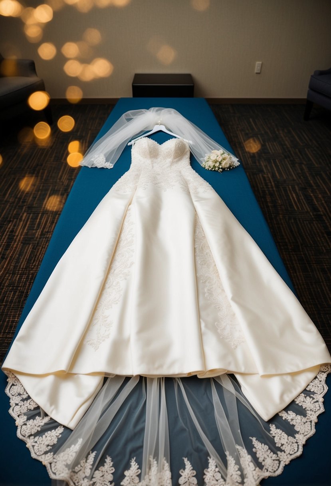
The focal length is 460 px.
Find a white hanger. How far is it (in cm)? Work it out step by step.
Location: (157, 130)
Endpoints: (128, 142), (191, 140)
Span in pixels = √((191 - 128)² + (142 - 140)²) = 63 px
Actual span ≈ 48.2 cm
Depth = focal length × actual span / span in pixels = 460 × 48.2 / 63 = 351.9 cm
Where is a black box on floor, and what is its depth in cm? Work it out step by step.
Location: (162, 86)
Endpoints: (132, 85), (193, 86)
Span in pixels = √((193 - 132)² + (86 - 85)²) = 61 px
Actual span ≈ 62.8 cm
Depth = focal length × actual span / span in pixels = 460 × 62.8 / 61 = 473.6 cm
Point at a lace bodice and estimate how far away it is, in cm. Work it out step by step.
Location: (161, 153)
Endpoints: (131, 153), (189, 154)
Span in pixels = √((189 - 131)² + (154 - 153)²) = 58 px
Actual span ≈ 37.6 cm
Depth = focal length × actual span / span in pixels = 460 × 37.6 / 58 = 298.2 cm
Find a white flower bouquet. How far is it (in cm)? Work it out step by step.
Location: (220, 161)
Endpoints: (203, 161), (238, 161)
Span in pixels = 238 - 203 = 35 px
Actual span ≈ 23.5 cm
Depth = focal length × actual span / span in pixels = 460 × 23.5 / 35 = 308.9 cm
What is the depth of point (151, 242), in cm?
228.8
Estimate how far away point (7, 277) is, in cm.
280.2
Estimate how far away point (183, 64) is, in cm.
499.4
